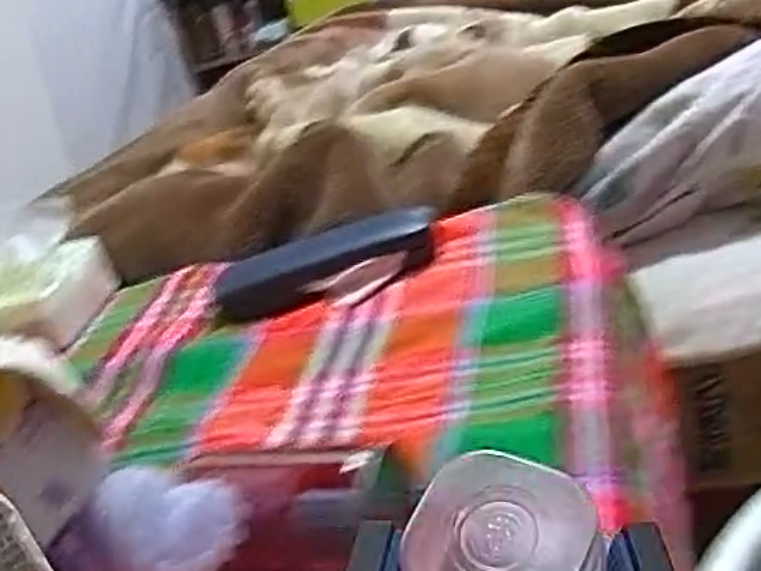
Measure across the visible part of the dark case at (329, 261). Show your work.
Actual size ≈ 14.5 cm
Edge pixels: (213, 304), (433, 224)
Size in the image = √((433 - 213)² + (304 - 224)²) = 234 px
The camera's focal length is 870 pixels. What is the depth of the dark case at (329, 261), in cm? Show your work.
Distance = focal length · actual size / size in the image = 870 · 14.5 / 234 = 53.9 cm
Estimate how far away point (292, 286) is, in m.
0.52
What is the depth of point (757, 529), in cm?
27.3
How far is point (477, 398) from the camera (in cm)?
39.4
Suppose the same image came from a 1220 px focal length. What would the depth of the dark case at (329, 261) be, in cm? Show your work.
Distance = focal length · actual size / size in the image = 1220 · 14.5 / 234 = 75.6 cm
